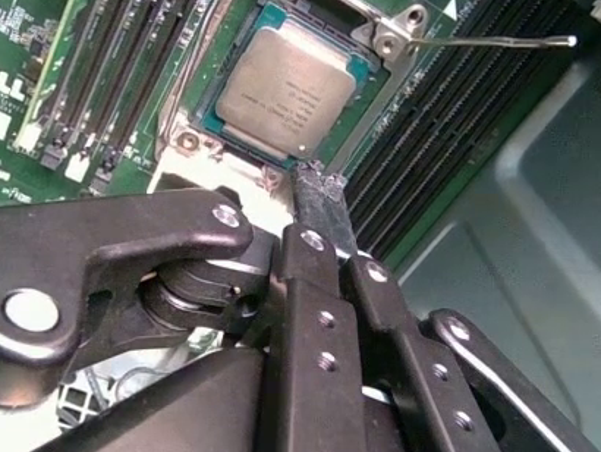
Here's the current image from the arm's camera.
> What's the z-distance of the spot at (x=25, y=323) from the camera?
65 millimeters
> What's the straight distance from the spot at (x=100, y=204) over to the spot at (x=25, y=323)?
33 millimeters
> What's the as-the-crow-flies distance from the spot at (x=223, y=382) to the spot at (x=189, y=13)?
163 millimeters
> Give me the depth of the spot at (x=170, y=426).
66 millimeters
